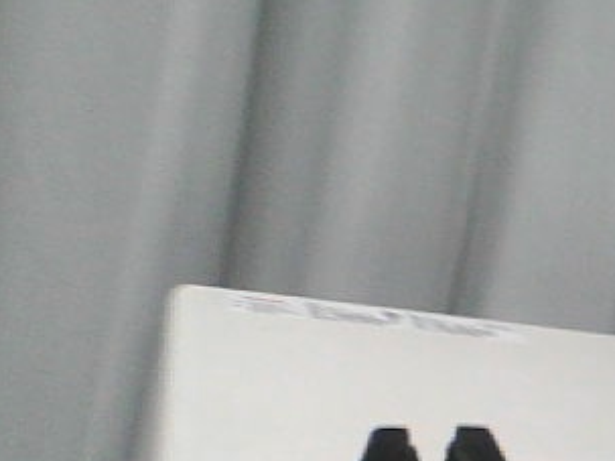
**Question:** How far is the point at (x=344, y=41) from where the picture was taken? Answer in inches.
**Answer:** 23.1 inches

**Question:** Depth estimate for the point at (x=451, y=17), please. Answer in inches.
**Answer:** 23.2 inches

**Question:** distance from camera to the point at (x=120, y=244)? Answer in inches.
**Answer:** 22.9 inches

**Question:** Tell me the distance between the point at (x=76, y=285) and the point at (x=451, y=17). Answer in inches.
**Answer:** 10.5 inches

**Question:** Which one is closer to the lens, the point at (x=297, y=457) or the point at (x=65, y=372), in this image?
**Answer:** The point at (x=297, y=457)

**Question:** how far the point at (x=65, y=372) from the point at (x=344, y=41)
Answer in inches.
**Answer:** 9.8 inches

